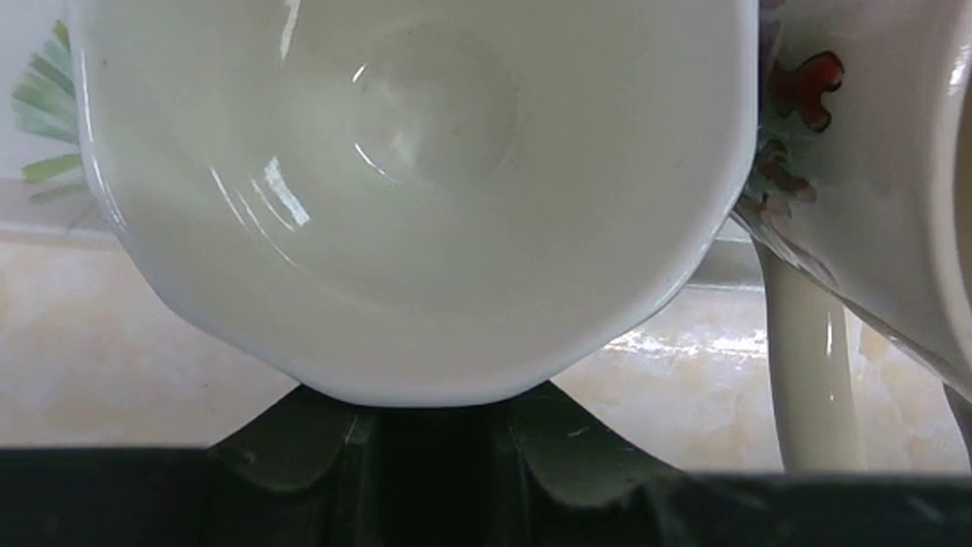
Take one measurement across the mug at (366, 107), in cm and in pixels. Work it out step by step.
Actual size ≈ 8.2 cm
Edge pixels: (80, 107), (756, 107)
Size in pixels = 756 - 80 = 676 px
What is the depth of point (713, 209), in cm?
8.5
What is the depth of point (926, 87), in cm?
6.9
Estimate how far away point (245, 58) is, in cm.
10.2
